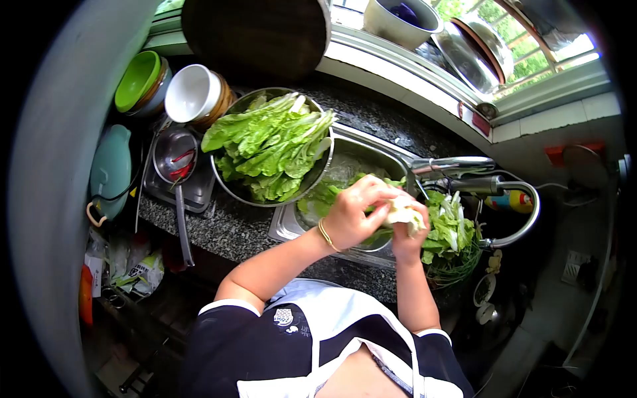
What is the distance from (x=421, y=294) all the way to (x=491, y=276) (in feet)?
2.102

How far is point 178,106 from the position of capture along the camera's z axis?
37.7 cm

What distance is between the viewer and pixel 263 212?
550mm

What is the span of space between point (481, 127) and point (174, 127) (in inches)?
35.86

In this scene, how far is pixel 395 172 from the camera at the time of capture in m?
0.689

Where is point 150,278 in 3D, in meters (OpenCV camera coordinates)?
(-0.869, 0.364, 0.715)

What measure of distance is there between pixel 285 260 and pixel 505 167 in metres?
0.787

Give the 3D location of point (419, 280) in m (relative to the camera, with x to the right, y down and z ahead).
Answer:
(0.185, 0.138, 0.338)

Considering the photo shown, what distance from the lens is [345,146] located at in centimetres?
68.5

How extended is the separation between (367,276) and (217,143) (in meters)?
0.550

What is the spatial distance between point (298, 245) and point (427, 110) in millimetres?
488

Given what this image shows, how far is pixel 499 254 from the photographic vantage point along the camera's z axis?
631mm

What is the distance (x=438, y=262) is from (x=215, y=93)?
0.768m

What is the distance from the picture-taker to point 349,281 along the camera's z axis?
58.0cm

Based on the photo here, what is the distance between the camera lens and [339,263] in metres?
0.572

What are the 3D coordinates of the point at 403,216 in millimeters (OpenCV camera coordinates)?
(117, 14, 279)

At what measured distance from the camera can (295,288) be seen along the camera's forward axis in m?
0.476

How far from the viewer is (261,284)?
308mm
